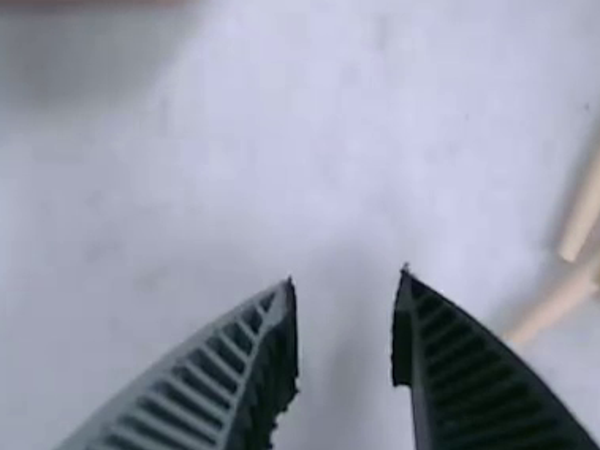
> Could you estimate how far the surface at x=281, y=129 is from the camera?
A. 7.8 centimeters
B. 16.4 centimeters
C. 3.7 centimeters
B
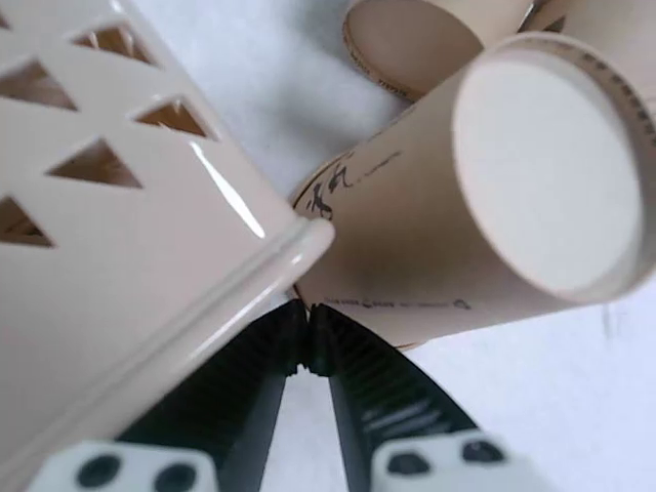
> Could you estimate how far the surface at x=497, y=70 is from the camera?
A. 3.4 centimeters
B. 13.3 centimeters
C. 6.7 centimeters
C
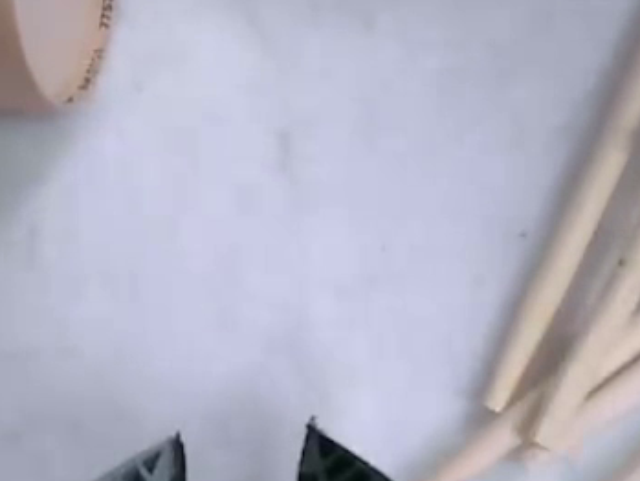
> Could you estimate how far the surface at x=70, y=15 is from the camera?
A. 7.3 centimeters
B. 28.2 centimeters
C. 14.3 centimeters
C
